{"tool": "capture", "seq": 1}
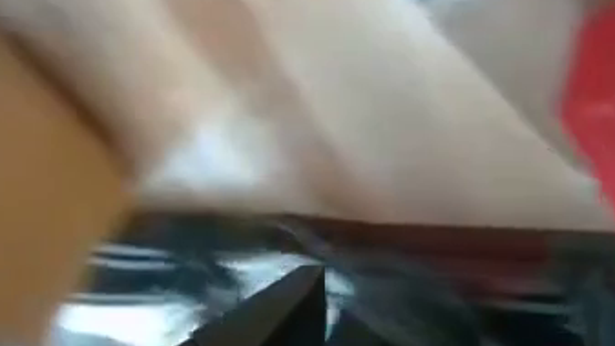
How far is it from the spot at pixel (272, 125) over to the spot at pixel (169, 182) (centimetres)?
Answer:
~9.3 centimeters
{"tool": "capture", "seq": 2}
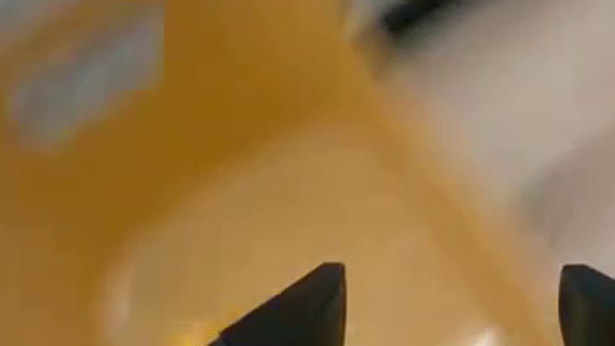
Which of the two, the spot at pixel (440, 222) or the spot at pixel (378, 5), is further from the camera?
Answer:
the spot at pixel (378, 5)
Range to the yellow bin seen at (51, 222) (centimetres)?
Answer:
~26.9 centimeters
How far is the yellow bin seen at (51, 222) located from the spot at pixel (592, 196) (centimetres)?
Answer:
~22.8 centimeters
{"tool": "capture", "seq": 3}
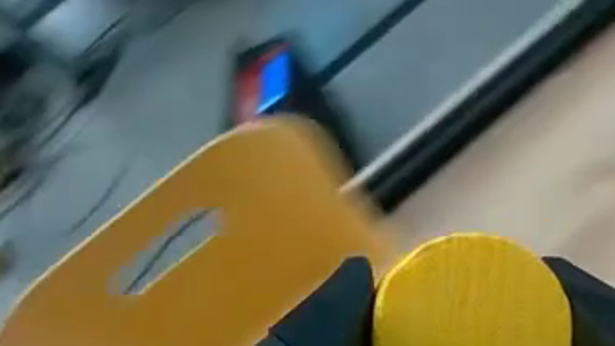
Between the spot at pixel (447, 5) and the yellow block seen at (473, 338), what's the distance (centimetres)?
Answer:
~199.9 centimeters
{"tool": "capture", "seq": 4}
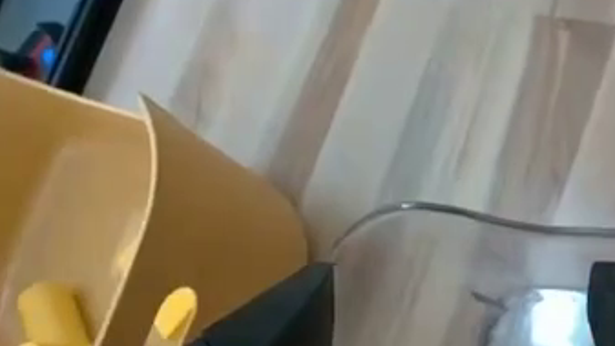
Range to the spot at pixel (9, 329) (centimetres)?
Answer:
~41.9 centimeters
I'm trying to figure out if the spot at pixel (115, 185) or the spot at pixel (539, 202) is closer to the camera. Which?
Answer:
the spot at pixel (539, 202)
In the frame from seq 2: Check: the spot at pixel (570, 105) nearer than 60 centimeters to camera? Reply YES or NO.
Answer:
YES
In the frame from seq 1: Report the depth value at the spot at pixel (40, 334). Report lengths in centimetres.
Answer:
~23.3 centimeters
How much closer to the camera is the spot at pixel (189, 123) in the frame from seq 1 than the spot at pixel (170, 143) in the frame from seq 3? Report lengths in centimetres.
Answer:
200.9 centimeters
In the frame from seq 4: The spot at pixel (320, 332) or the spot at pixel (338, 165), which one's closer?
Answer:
the spot at pixel (320, 332)
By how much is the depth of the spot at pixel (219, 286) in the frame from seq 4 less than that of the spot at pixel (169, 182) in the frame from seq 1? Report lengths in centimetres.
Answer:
4.5 centimeters
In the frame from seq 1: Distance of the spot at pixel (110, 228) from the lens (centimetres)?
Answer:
~26.6 centimeters
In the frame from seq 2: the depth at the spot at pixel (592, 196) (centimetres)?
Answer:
~23.3 centimeters
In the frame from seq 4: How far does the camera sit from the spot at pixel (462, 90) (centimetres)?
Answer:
~28.3 centimeters
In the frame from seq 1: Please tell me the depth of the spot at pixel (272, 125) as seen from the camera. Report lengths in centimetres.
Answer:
~21.9 centimeters
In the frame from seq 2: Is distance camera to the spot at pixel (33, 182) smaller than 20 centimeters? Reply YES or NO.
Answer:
NO
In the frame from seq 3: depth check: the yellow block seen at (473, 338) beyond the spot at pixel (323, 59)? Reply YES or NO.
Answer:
NO
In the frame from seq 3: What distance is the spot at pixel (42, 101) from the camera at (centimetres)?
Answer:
~300.7 centimeters
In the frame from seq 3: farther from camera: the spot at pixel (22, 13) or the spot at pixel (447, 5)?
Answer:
the spot at pixel (22, 13)
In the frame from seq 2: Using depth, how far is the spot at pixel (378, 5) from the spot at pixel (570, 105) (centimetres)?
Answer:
~10.7 centimeters
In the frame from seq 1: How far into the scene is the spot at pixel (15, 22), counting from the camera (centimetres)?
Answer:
~23.1 centimeters
